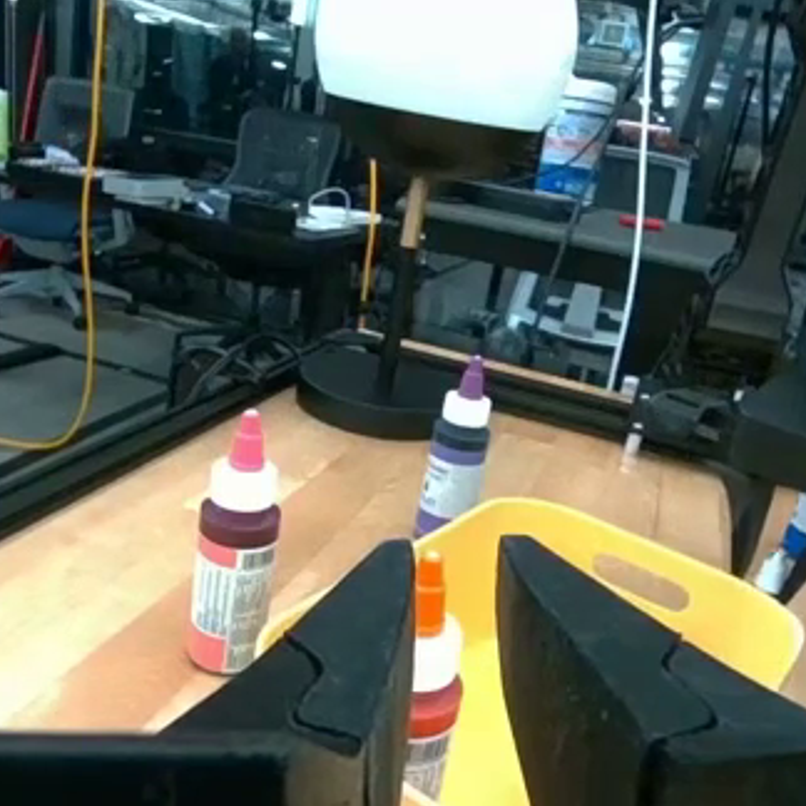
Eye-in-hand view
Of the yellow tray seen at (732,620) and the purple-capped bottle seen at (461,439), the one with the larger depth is the purple-capped bottle.
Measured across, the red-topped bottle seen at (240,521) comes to 0.032 metres.
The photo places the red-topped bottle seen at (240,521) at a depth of 0.338 metres.
